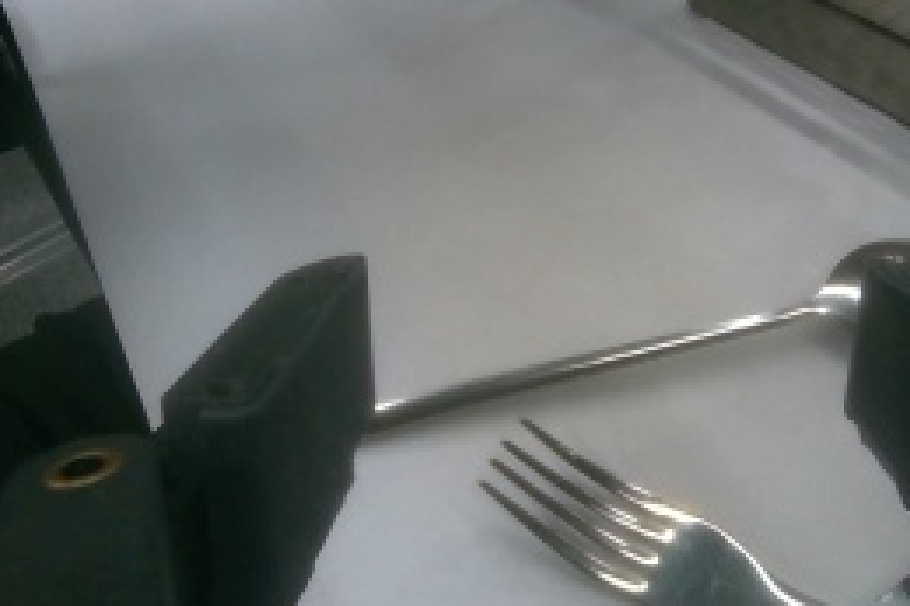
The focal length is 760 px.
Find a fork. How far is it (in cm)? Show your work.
Position in the image: (659, 555)
Opposite edges: (633, 597), (682, 508)
Apparent size = √((682 - 633)² + (597 - 508)²) = 102 px
True size ≈ 2.3 cm
Distance from the camera = focal length × true size / apparent size = 760 × 2.3 / 102 = 17.1 cm
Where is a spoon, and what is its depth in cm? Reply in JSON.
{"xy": [834, 303], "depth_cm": 20.5}
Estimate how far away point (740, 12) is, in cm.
28.7
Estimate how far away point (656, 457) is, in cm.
18.9
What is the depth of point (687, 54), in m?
0.295
